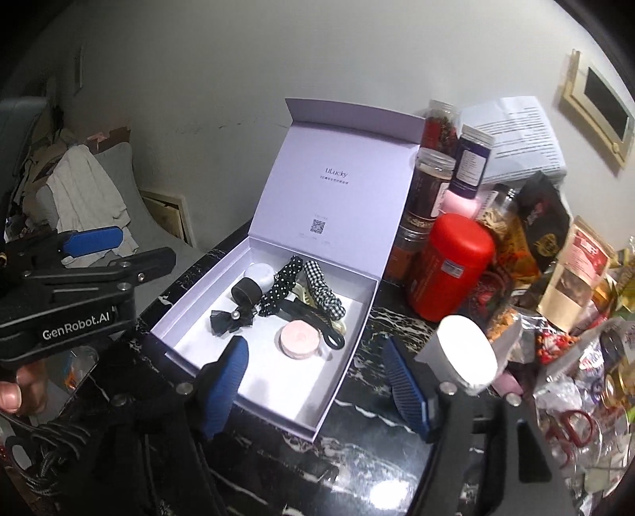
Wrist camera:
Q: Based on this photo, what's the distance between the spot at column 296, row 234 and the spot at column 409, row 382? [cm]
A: About 30.7 cm.
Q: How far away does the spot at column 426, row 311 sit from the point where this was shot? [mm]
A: About 348 mm.
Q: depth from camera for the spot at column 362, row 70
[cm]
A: About 35.2 cm.
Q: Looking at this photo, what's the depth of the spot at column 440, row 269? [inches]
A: About 11.8 in.
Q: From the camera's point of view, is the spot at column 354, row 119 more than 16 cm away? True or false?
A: True.
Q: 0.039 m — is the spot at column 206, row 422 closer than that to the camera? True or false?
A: False.
